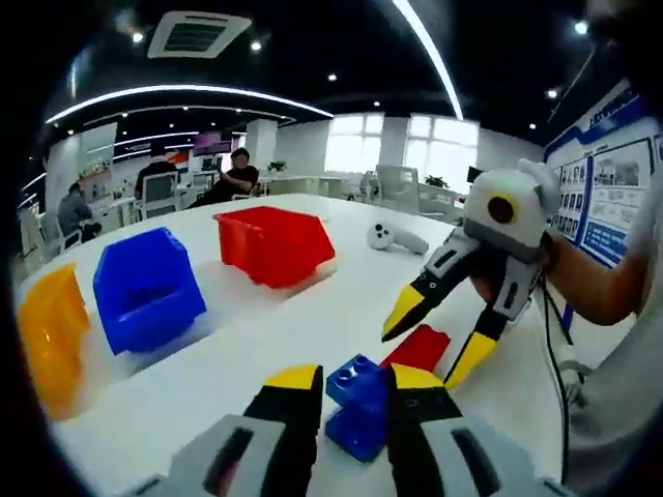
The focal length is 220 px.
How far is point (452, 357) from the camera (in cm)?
18.8
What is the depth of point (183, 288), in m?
0.168
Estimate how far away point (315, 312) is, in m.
0.242
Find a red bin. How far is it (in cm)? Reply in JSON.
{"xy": [280, 245], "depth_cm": 26.2}
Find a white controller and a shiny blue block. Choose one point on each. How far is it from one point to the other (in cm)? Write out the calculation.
White controller: pixel (383, 235), depth ≈ 44.5 cm
Shiny blue block: pixel (357, 385), depth ≈ 11.7 cm
Difference in the image plane ≈ 15.2 cm
Depth difference = 44.5 - 11.7 = 32.8 cm
Total distance = √(difference in the image plane² + depth difference²) = √(15.2² + 32.8²) = 36.2 cm
